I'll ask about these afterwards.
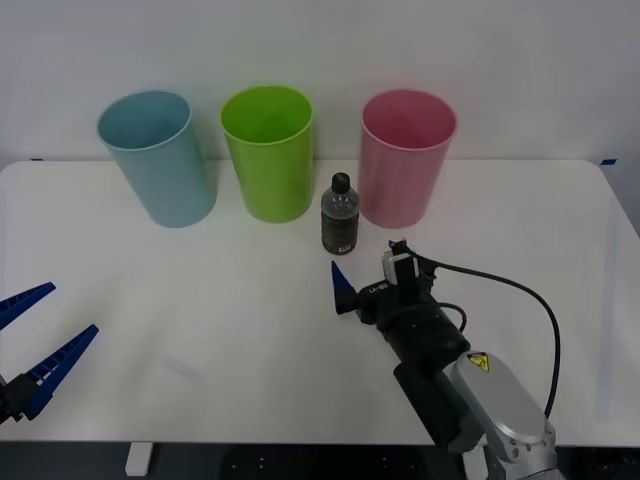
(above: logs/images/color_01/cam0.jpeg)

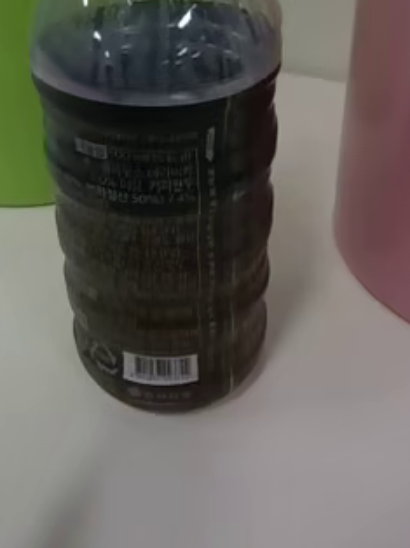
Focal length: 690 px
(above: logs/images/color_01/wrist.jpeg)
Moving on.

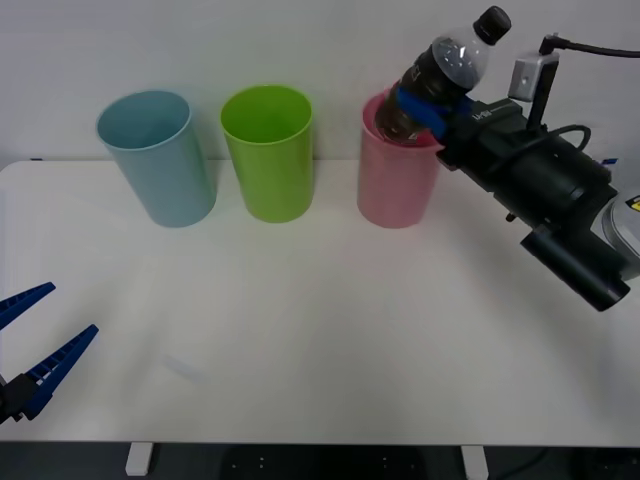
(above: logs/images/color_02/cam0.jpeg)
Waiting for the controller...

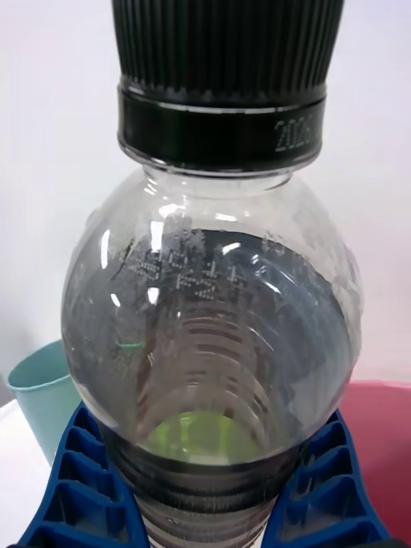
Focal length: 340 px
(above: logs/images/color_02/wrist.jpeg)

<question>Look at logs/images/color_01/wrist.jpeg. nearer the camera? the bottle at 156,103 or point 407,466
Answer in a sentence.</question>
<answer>Between the bottle at 156,103 and point 407,466, the one closer to the camera is the bottle at 156,103.</answer>
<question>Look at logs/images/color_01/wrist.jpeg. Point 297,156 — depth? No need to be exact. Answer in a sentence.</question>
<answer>Along the camera's viewing axis, point 297,156 is 357 mm out.</answer>
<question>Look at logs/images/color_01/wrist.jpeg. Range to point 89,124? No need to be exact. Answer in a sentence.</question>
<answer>Measured from the camera, point 89,124 is 163 mm away.</answer>
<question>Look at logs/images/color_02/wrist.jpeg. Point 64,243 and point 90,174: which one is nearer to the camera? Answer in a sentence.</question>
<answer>Depth-wise, of point 64,243 and point 90,174, the nearer is point 90,174.</answer>
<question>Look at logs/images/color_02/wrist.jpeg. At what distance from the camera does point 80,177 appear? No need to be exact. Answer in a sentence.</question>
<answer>Relative to the camera, point 80,177 sits at a depth of 522 mm.</answer>
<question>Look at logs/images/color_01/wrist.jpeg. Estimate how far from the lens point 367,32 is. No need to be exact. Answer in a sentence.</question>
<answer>From where the picture was taken, point 367,32 is about 231 mm away.</answer>
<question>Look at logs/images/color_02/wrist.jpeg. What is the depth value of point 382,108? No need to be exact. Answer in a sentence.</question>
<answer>From the lens, point 382,108 is about 278 mm away.</answer>
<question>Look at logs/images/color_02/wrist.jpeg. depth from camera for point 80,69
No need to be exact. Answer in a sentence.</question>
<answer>The depth of point 80,69 is 457 mm.</answer>
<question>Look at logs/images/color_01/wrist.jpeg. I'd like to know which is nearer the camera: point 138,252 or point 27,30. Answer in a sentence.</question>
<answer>Comparing point 138,252 with point 27,30, the nearer to the camera is point 138,252.</answer>
